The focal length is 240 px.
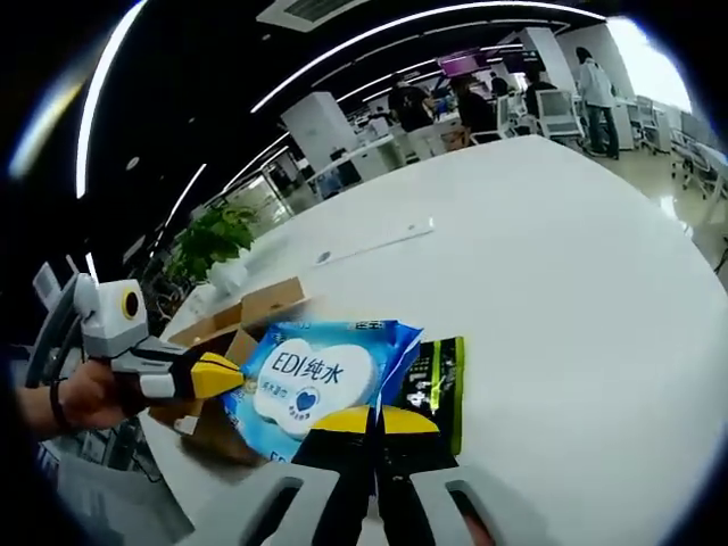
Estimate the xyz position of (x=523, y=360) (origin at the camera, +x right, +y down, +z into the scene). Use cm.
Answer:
(12.8, 5.7, 17.2)

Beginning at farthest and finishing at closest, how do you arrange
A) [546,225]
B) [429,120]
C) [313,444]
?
[429,120]
[546,225]
[313,444]

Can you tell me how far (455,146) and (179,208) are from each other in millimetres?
6393

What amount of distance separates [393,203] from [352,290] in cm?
33.2

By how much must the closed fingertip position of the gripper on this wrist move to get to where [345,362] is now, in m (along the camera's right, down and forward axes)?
(-0.029, -0.013, 0.015)

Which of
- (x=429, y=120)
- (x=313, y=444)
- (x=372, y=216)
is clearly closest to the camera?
(x=313, y=444)

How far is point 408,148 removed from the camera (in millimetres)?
2530

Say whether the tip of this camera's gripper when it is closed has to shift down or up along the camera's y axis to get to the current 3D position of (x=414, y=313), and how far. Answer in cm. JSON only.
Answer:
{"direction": "up", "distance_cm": 3.2}

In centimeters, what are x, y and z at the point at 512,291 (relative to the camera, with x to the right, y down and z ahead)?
(14.9, -0.2, 22.9)

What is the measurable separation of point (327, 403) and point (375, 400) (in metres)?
0.030

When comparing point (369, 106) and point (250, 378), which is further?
point (369, 106)

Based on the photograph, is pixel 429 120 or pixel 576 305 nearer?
pixel 576 305

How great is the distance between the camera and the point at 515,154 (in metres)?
0.516

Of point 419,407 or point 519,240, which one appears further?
point 519,240

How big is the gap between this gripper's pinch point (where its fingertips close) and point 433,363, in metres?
0.099

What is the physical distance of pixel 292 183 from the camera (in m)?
5.330

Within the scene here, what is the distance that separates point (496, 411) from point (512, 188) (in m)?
0.415

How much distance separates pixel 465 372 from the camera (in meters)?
0.194

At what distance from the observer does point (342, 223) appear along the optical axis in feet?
2.163

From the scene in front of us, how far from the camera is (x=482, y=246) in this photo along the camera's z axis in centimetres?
30.6

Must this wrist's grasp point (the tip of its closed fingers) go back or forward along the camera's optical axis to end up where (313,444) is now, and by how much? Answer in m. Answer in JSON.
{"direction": "back", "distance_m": 0.056}

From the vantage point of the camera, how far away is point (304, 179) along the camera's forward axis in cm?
513.8

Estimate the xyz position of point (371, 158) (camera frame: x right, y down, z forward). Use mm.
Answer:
(-33, -1738, 2753)

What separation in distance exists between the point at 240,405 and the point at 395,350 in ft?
0.437

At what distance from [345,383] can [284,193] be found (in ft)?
20.560

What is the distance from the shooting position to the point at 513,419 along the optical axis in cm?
14.2

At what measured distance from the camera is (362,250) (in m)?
0.468
